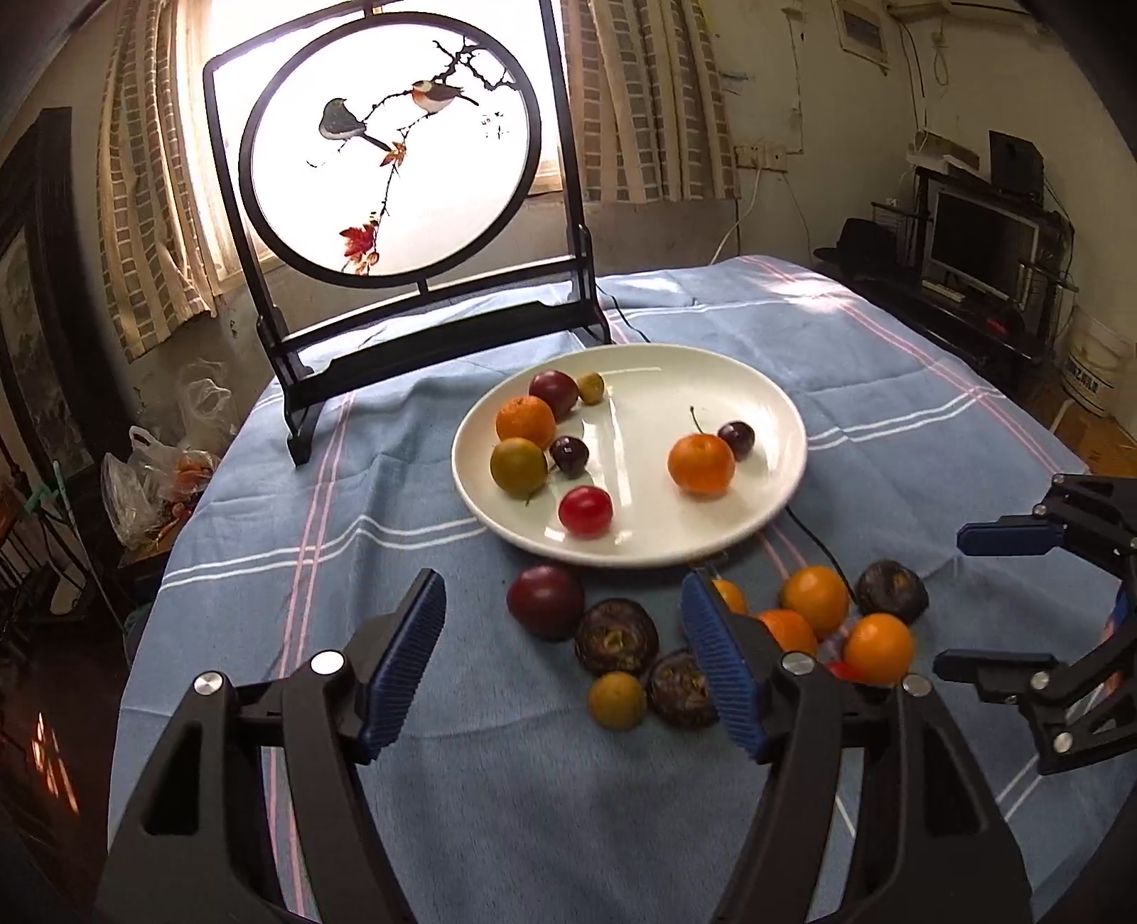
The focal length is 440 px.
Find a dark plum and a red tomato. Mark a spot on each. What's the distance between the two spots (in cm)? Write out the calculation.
Dark plum: at (545, 600), depth ≈ 20.7 cm
Red tomato: at (585, 510), depth ≈ 25.1 cm
Offset across the image ≈ 4.5 cm
Depth offset = 25.1 − 20.7 = 4.4 cm
Total distance = √(offset across the image² + depth offset²) = √(4.5² + 4.4²) = 6.3 cm
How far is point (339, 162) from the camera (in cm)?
29.4
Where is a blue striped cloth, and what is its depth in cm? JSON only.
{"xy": [426, 782], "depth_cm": 15.8}
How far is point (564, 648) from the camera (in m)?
0.213
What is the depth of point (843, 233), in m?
0.969
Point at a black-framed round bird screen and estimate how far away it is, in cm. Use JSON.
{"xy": [396, 142], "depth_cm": 30.5}
